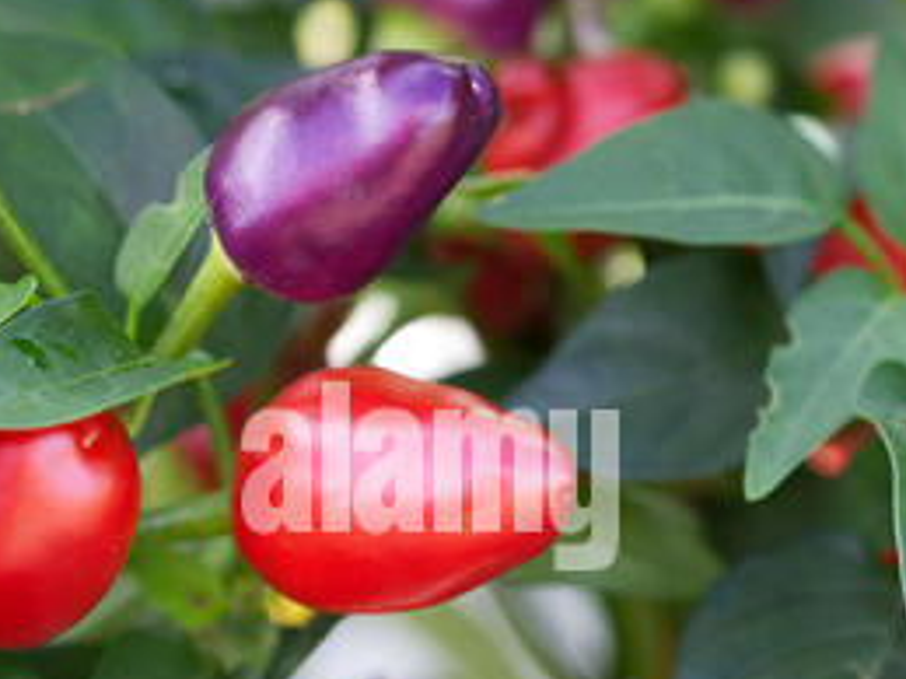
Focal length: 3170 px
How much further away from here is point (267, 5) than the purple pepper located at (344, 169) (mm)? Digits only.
151

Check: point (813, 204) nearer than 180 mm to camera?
no

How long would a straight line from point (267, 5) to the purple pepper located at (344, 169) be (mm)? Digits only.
156

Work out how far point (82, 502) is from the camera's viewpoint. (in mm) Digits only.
225

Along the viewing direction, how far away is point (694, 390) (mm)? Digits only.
281

